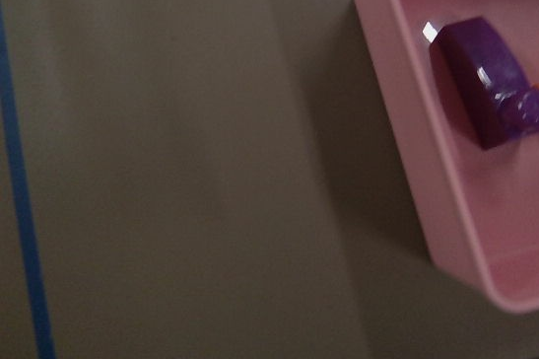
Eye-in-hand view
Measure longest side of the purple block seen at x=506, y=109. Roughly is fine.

9 cm

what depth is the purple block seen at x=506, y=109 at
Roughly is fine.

30 cm

